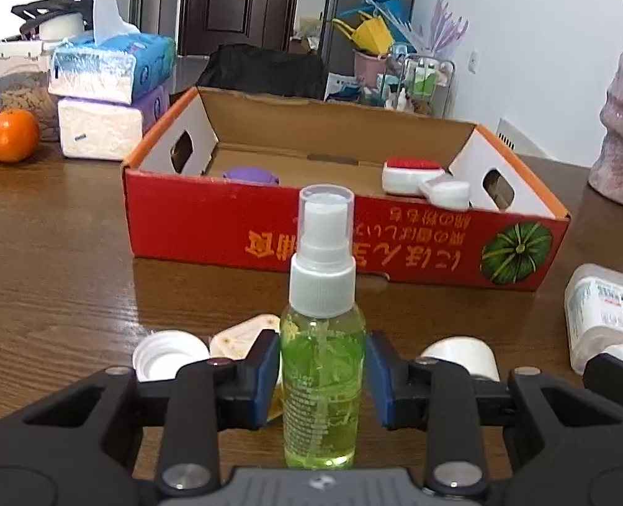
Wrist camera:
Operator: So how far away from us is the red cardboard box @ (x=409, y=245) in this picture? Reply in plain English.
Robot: The depth is 0.318 meters.
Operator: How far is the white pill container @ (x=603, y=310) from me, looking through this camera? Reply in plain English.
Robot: It's about 0.267 meters away.
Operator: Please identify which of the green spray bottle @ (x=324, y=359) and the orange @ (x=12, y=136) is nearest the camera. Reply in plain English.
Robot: It looks like the green spray bottle is nearer.
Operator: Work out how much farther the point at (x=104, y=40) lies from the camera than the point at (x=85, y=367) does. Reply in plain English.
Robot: The point at (x=104, y=40) is farther by 0.173 meters.
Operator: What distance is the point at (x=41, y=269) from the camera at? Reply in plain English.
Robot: The point at (x=41, y=269) sits about 0.296 meters away.
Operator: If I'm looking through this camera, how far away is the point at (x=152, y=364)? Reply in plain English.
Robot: Looks like 0.234 meters.
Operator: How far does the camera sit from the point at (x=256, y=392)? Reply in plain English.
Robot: About 0.103 meters.
